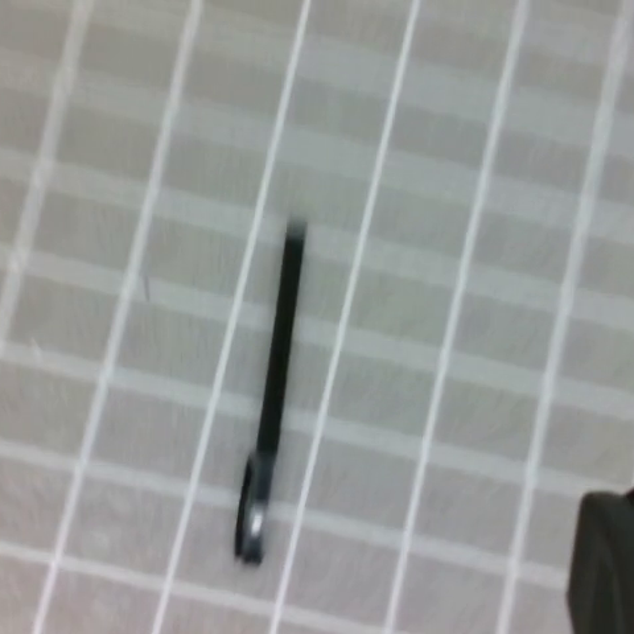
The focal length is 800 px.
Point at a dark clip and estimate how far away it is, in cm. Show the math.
Location: (260, 461)
Endpoints: (246, 561), (295, 221)
Apparent size = √((295 − 246)² + (561 − 221)²) = 344 px
True size ≈ 14.8 cm
Depth = focal length × true size ÷ apparent size = 800 × 14.8 ÷ 344 = 34.4 cm
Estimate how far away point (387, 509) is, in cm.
34.5
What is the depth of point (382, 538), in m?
0.344
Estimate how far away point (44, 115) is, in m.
0.350
